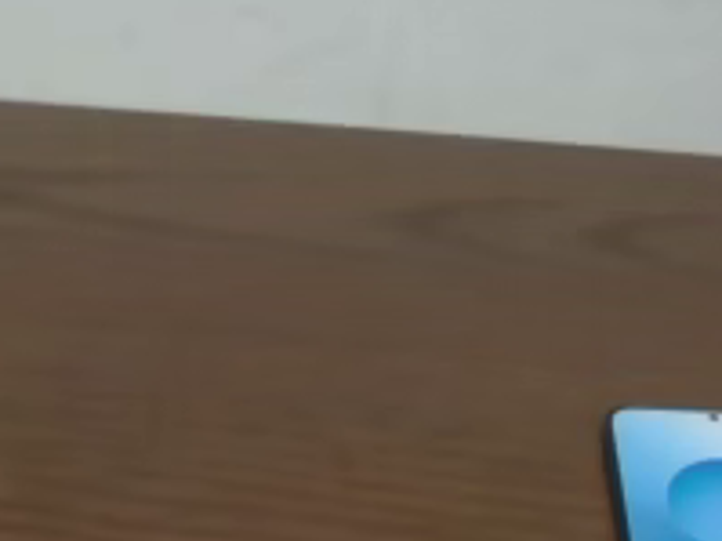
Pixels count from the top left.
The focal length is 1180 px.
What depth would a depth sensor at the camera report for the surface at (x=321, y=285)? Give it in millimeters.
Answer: I'd say 478 millimetres.
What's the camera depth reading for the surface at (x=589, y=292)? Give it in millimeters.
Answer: The depth is 480 millimetres.
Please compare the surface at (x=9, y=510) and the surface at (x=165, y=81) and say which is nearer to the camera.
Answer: The surface at (x=9, y=510) sits closer.
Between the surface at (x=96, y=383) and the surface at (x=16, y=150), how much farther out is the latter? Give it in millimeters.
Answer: Looks like 166 millimetres.
